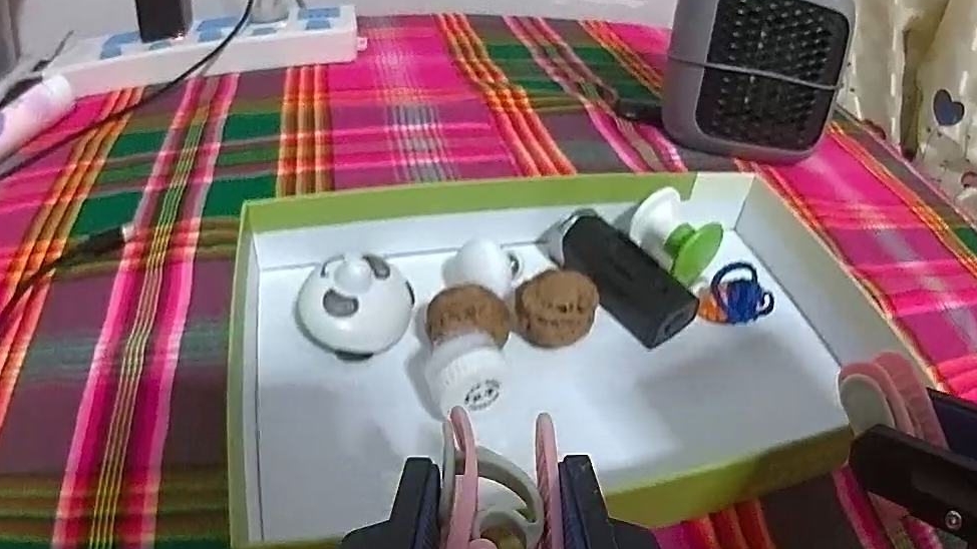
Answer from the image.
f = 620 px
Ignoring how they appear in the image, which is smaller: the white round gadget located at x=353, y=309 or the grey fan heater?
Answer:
The white round gadget
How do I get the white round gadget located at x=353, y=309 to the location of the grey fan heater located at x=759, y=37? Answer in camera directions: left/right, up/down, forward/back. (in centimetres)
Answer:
Right 20.2 centimeters, up 15.9 centimeters and forward 9.4 centimeters
